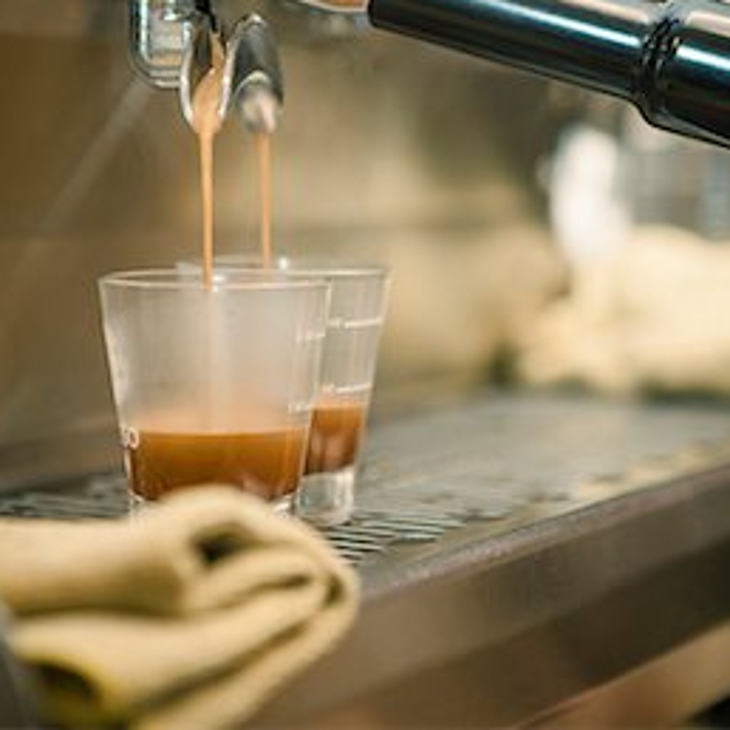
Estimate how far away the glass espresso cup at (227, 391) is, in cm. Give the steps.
Opposite edges: (275, 271), (275, 507)
True size ≈ 7.5 cm
Size in the image = 507 − 271 = 236 px
Focal length ≈ 1980 px
Distance from the camera = focal length × true size ÷ size in the image = 1980 × 7.5 ÷ 236 = 62.9 cm
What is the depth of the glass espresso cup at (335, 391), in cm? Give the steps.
Opposite edges: (325, 259), (305, 519)
True size ≈ 9.7 cm
Size in the image = √((325 − 305)² + (519 − 259)²) = 261 px
Distance from the camera = focal length × true size ÷ size in the image = 1980 × 9.7 ÷ 261 = 73.6 cm
